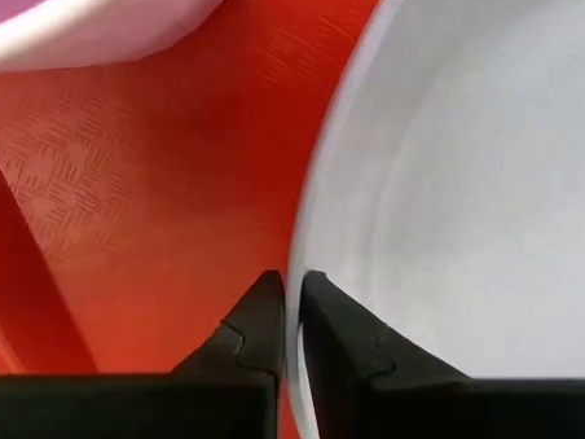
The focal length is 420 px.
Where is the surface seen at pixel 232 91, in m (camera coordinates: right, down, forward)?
(-0.018, -0.039, 0.125)

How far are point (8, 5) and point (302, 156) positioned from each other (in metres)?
0.094

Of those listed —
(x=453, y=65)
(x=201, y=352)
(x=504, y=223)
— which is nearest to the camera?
(x=201, y=352)

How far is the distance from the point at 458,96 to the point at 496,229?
47 millimetres

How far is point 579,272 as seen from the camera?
14.8 centimetres

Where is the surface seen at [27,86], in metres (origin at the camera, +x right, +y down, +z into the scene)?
(-0.079, -0.040, 0.119)

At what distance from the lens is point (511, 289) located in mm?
150

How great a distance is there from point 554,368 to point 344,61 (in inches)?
5.20

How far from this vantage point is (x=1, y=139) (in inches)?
4.83

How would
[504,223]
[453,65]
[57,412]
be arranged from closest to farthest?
[57,412], [453,65], [504,223]

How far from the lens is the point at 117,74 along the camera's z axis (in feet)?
0.395

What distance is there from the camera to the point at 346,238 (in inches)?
4.76

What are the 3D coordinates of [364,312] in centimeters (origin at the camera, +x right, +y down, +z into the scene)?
(1.4, 1.8, 8.2)

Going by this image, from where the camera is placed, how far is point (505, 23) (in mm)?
116

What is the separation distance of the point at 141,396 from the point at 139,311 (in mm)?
126

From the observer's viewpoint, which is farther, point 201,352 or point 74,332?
point 74,332

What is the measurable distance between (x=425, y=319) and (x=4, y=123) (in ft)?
0.492

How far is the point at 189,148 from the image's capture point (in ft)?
0.427

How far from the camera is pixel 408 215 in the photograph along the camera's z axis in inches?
5.31

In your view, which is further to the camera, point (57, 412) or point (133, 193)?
point (133, 193)

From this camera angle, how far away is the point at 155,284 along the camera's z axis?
14.6cm

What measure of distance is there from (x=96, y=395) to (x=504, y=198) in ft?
0.446

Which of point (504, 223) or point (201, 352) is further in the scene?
point (504, 223)
